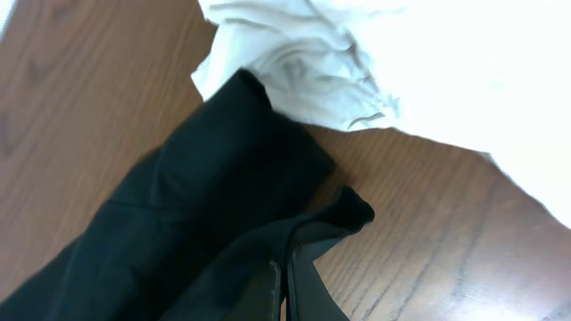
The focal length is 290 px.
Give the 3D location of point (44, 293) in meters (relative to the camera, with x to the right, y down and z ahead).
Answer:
(-0.256, 0.145, 0.308)

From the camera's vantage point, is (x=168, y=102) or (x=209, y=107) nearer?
(x=209, y=107)

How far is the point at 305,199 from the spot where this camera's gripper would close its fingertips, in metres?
0.12

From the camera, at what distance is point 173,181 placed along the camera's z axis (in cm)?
24.9

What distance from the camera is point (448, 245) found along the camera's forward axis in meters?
0.19

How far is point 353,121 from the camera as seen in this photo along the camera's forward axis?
19.9 centimetres

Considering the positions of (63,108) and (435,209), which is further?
(63,108)

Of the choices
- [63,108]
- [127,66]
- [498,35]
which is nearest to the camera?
[498,35]

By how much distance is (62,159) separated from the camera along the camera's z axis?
31.2 centimetres

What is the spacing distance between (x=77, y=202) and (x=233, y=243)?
0.637ft

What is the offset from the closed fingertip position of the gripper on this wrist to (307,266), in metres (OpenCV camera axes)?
(0.007, -0.007, -0.020)

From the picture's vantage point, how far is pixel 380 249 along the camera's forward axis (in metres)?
0.20

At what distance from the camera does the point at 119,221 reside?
0.27 meters

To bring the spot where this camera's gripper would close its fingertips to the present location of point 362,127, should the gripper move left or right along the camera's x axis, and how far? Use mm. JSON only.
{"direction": "right", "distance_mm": 55}

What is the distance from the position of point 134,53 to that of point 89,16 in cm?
7.8

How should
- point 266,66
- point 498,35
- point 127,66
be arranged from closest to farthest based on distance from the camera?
point 498,35, point 266,66, point 127,66

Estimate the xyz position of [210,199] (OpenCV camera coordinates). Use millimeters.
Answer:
(-60, 33, 240)

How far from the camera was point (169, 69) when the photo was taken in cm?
26.5

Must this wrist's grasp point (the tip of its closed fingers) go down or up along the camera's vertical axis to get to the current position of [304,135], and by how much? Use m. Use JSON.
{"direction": "up", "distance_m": 0.052}

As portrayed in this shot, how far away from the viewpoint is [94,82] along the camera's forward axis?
0.30 meters

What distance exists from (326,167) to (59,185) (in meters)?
0.29

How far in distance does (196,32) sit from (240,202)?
0.15m

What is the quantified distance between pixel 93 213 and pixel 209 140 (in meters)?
0.17

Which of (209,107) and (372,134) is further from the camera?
(209,107)

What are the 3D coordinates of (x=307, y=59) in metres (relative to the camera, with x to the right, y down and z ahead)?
(0.017, -0.069, 0.199)

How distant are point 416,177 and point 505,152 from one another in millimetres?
51

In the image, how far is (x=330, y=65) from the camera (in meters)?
0.20
